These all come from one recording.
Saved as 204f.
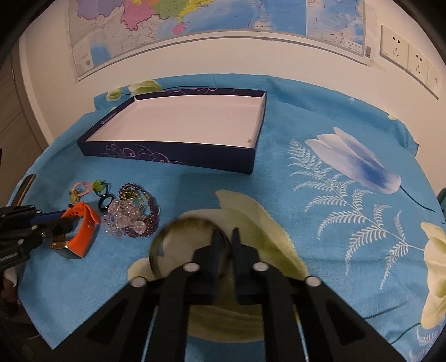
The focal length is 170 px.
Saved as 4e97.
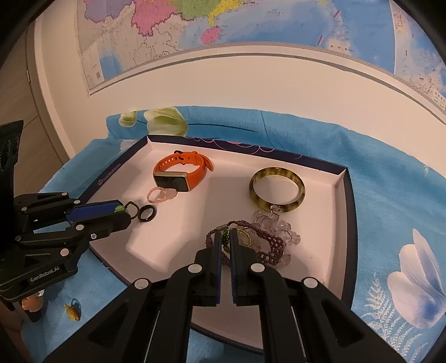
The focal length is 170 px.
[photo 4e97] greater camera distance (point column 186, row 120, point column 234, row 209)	point column 186, row 120
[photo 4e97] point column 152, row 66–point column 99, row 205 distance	11.6 in
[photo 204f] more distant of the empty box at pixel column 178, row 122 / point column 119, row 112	point column 119, row 112
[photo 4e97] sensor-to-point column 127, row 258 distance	5.5 in
